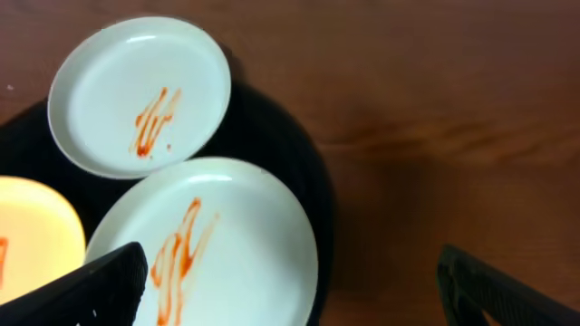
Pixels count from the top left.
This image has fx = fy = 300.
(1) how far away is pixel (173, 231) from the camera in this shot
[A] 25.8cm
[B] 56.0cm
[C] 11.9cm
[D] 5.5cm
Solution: A
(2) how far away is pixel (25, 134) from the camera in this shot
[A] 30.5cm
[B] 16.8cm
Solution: A
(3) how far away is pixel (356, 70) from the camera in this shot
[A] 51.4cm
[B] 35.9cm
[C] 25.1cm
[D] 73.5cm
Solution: B
